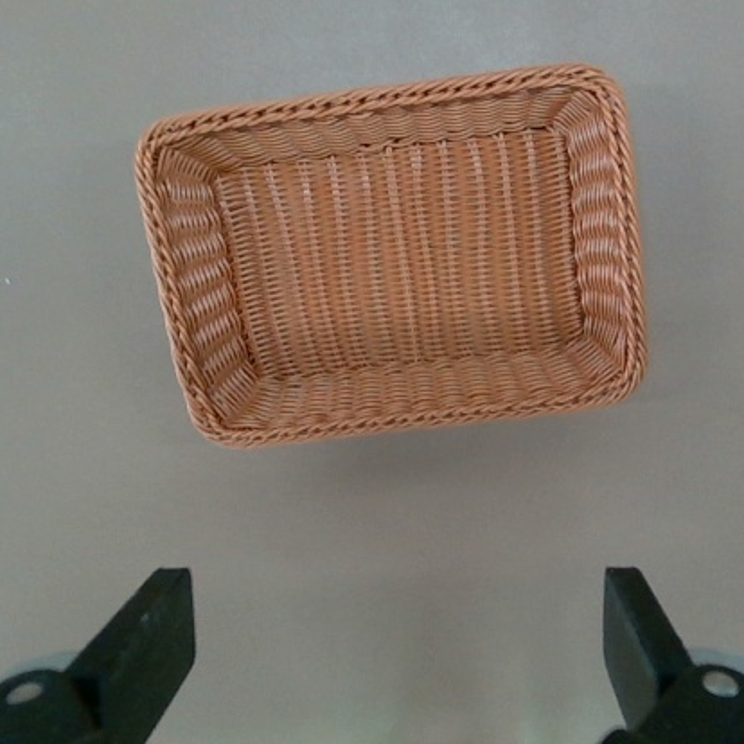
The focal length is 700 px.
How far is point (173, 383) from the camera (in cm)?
57.6
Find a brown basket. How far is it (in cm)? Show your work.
Location: (396, 257)
Endpoints: (159, 288), (637, 228)
Span in the image = √((637 − 159)² + (288 − 228)²) = 482 px
True span ≈ 34.2 cm
Distance = focal length × true span / span in the image = 700 × 34.2 / 482 = 49.7 cm
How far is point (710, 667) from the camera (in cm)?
10.9
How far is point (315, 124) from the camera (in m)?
0.486
